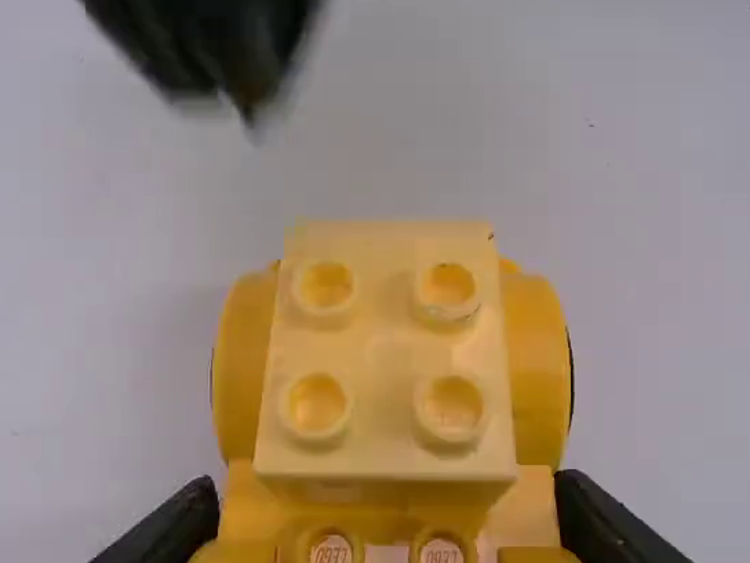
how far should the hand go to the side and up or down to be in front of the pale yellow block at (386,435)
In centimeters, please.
Left by 0.0 centimeters and up by 2.7 centimeters

